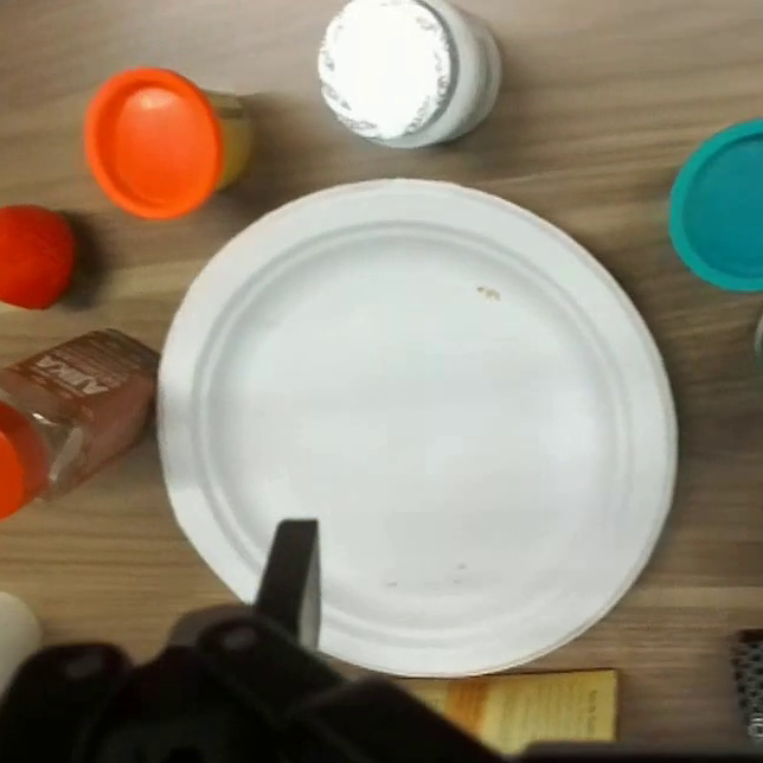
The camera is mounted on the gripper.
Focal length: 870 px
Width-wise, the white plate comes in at 0.217 m.
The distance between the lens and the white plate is 0.369 m.
